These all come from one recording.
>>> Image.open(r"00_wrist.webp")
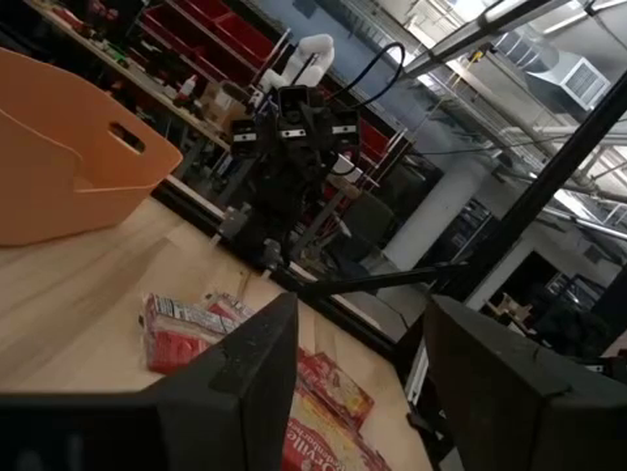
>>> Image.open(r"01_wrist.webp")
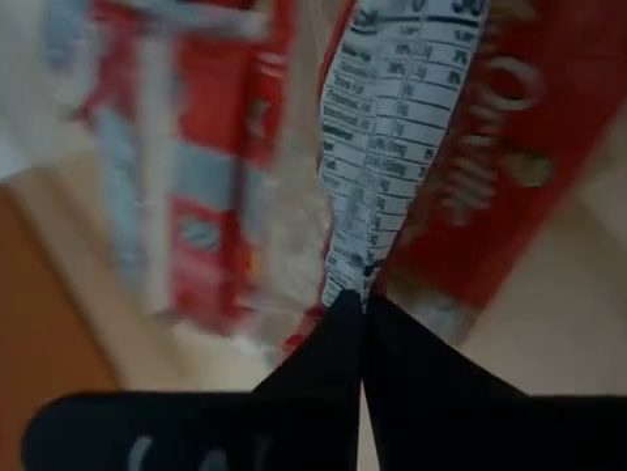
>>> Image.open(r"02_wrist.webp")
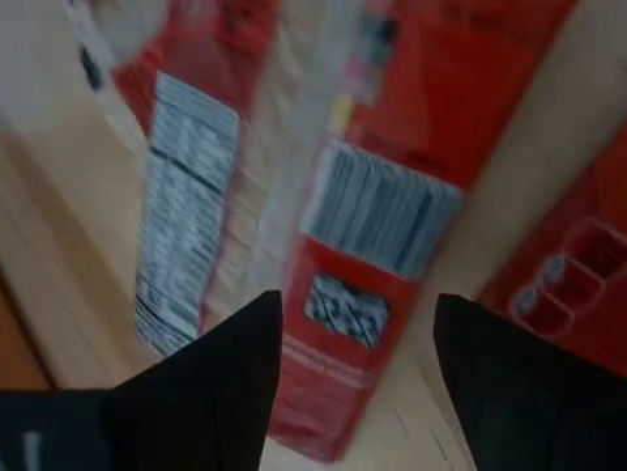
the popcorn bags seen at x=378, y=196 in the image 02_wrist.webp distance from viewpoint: 0.1 metres.
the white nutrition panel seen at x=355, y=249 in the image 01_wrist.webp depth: 0.1 metres.
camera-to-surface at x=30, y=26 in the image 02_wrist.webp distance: 0.2 metres.
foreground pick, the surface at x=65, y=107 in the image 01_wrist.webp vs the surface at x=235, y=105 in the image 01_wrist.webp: The surface at x=235, y=105 in the image 01_wrist.webp.
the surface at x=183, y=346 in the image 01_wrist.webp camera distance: 0.3 metres.
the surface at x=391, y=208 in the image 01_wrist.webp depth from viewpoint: 0.1 metres.
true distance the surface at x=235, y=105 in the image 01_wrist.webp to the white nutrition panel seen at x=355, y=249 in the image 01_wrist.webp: 0.1 metres.
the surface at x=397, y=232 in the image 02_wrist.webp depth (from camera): 0.1 metres.
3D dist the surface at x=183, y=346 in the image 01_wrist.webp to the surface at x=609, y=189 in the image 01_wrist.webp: 0.3 metres.
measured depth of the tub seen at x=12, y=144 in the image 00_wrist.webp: 0.3 metres.
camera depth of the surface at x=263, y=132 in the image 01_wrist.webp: 0.2 metres.
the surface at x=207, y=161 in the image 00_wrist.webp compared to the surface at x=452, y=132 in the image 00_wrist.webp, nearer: The surface at x=207, y=161 in the image 00_wrist.webp.
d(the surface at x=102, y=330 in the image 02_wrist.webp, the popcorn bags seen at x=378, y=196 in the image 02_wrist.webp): 0.2 metres.
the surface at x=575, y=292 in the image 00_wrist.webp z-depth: 4.8 metres.
